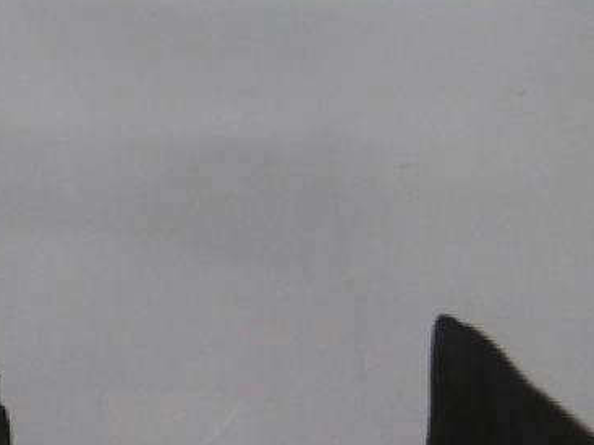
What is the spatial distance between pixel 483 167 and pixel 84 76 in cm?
17.6

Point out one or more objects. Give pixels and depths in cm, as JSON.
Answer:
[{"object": "bare board", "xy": [212, 151], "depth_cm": 34.8}]

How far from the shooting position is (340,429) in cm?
36.5

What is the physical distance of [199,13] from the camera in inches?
13.30

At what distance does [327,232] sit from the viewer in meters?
0.351

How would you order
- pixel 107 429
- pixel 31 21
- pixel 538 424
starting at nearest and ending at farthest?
1. pixel 538 424
2. pixel 31 21
3. pixel 107 429

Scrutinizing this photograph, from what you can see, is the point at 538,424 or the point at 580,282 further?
the point at 580,282

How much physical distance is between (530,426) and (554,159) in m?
0.268

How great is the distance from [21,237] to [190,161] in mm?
92

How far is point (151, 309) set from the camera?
366 millimetres

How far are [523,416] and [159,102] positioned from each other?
0.274m

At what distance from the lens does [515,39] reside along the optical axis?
0.337 metres

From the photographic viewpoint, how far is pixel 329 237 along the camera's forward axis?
351mm

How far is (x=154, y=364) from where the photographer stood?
369 millimetres

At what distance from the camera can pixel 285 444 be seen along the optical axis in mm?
368

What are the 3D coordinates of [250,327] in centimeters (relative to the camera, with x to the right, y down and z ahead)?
(-2.1, 4.7, 36.1)

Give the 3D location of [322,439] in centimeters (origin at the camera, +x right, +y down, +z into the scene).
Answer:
(1.1, 9.7, 36.6)

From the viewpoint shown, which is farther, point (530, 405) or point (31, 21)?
point (31, 21)
